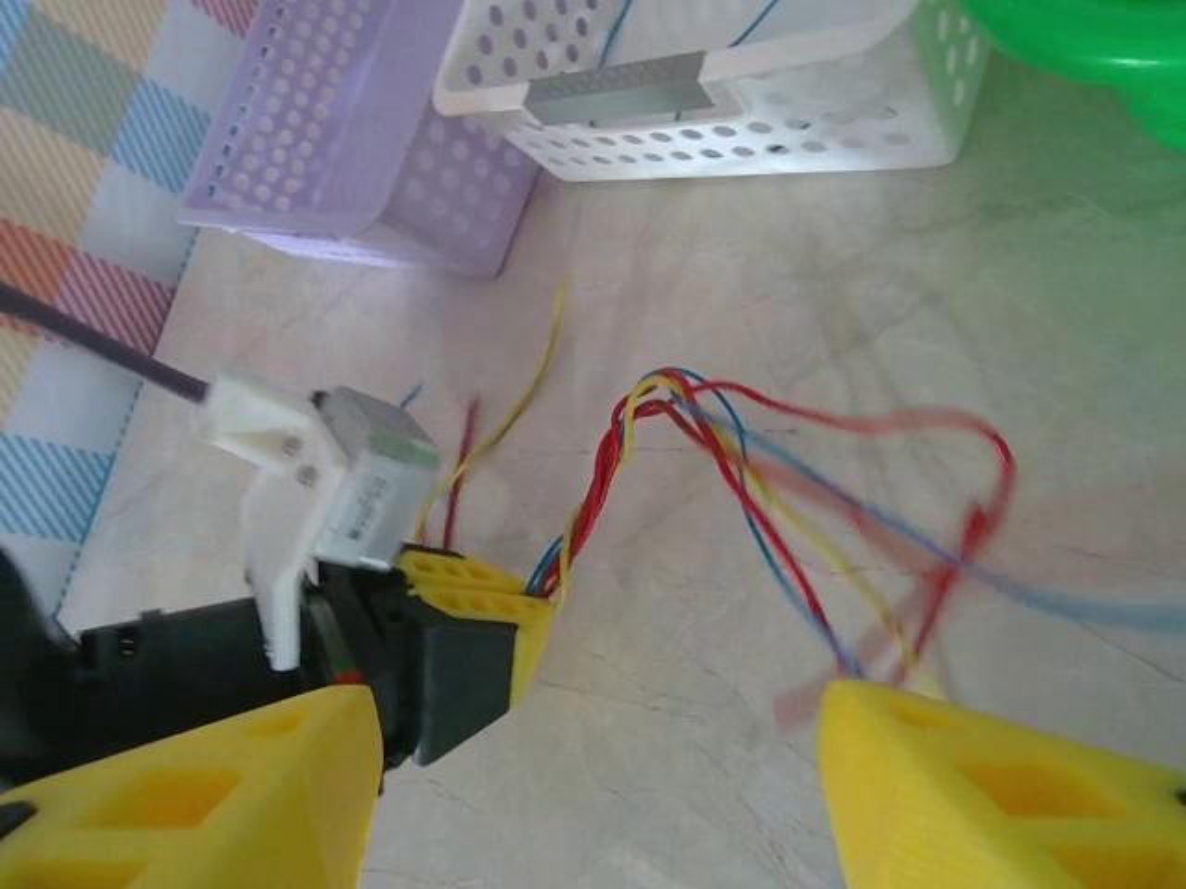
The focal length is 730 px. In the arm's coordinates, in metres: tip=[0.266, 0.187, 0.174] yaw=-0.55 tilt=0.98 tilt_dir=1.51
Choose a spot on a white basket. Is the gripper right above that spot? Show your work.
White basket: at (838, 84)
Where the gripper would land: (909, 722)
Gap right in the image: about 0.023 m (measured in the arm's xy plane; from this camera angle, the point appears left of the landing spot)
Gap up in the image: about 0.182 m
Image right, in the arm's axes = (cos(yaw), sin(yaw)) = (cos(-0.55), sin(-0.55)) = (0.853, -0.523)
Image up, in the arm's axes = (-sin(yaw), cos(yaw)) = (0.523, 0.853)
Move = gap right * image right + gap up * image up = 0.023 * (0.853, -0.523) + 0.182 * (0.523, 0.853) = (0.115, 0.143) m
Goal = tip + move = (0.266, 0.187) + (0.115, 0.143) = (0.381, 0.330) m
Distance to move = sqrt(0.115^2 + 0.143^2) = 0.184 m
Lined up (within 0.02 m)? 0.184 >= 0.02, so no
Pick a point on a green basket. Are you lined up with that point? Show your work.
Green basket: at (1125, 45)
Where the gripper would land: (909, 722)
Gap right in the image: about 0.082 m
Gap up in the image: about 0.122 m
Image right, in the arm's axes = (cos(yaw), sin(yaw)) = (cos(-0.55), sin(-0.55)) = (0.853, -0.523)
Image up, in the arm's axes = (-sin(yaw), cos(yaw)) = (0.523, 0.853)
Move = gap right * image right + gap up * image up = 0.082 * (0.853, -0.523) + 0.122 * (0.523, 0.853) = (0.134, 0.061) m
Goal = tip + move = (0.266, 0.187) + (0.134, 0.061) = (0.400, 0.248) m
Distance to move = sqrt(0.134^2 + 0.061^2) = 0.147 m
Lined up (within 0.02 m)? 0.147 >= 0.02, so no
